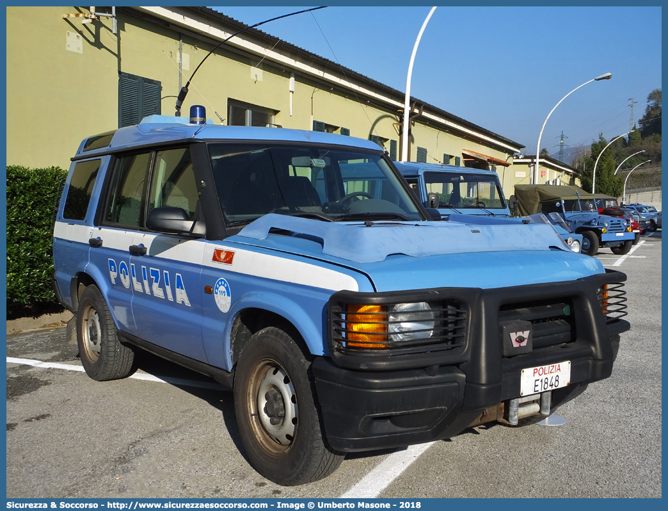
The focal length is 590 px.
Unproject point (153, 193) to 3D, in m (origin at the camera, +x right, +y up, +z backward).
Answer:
(-1.36, 0.46, -4.45)

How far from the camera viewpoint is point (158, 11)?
11.2 meters

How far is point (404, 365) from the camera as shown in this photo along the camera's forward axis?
2674 mm

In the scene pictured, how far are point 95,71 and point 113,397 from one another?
24.7ft

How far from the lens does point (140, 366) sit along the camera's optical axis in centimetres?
591

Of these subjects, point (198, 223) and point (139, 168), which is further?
point (139, 168)

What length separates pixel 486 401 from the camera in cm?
280

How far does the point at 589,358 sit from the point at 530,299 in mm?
550

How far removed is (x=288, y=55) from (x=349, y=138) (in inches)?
437

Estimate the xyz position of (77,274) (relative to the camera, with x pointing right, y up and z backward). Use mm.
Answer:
(-2394, -176, -5508)

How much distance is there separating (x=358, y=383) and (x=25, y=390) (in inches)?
150

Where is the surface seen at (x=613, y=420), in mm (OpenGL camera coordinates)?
(2028, -1193, -4281)

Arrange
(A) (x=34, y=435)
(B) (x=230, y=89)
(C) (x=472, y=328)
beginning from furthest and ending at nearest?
(B) (x=230, y=89) > (A) (x=34, y=435) > (C) (x=472, y=328)

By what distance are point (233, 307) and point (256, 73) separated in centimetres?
1192

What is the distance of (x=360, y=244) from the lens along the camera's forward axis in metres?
2.96

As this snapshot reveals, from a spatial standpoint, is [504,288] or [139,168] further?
[139,168]

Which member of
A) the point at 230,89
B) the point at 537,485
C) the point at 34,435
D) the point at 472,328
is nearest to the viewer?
the point at 472,328

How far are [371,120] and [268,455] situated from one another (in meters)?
17.6

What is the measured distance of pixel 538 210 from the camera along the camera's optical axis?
20391mm

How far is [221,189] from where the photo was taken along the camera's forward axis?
388cm

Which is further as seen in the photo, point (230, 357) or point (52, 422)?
point (52, 422)

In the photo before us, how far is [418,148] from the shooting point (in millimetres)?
23500

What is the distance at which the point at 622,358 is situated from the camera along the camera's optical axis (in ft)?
19.9
